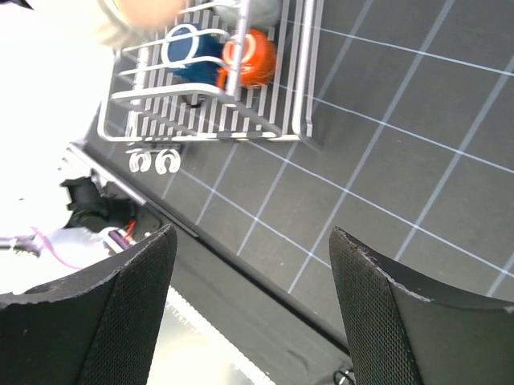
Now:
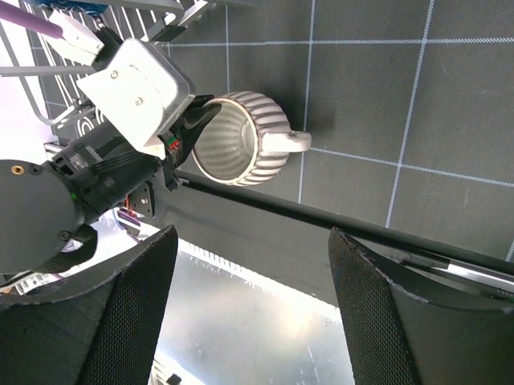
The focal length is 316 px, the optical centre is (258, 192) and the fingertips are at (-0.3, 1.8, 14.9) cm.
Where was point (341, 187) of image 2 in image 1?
[326, 295]
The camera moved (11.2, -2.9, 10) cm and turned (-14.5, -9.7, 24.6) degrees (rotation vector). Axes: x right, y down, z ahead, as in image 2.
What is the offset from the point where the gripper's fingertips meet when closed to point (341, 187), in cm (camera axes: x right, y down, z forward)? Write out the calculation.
Match in image 1: (326, 295)
Lens distortion: small
Corrected for the turn = (326, 295) rotated by (14.5, 9.7, -24.6) degrees = (401, 168)
Disparity in x = 401 - 341 = 60 px
Pixels from centre = 401 - 258 = 143 px
Depth = (focal length · move right - pixels from centre · move ahead) / disparity = (316 · 11.2 - 143 · 10) / 60 = (3539.2 - 1430) / 60 = 2109.2 / 60 = 35.2 cm
Right of the camera = (x - centre x) · depth / focal length = (341 - 258) · 35.2 / 316 = 9.2 cm
Down from the camera = (y - centre y) · depth / focal length = (187 - 192) · 35.2 / 316 = -0.6 cm
From the fingertips = (right, down, depth) - fingertips = (9.2, -0.6, 35.2) - (-0.3, 1.8, 14.9) = (9.5, -2.4, 20.3) cm
Between the fingers? no
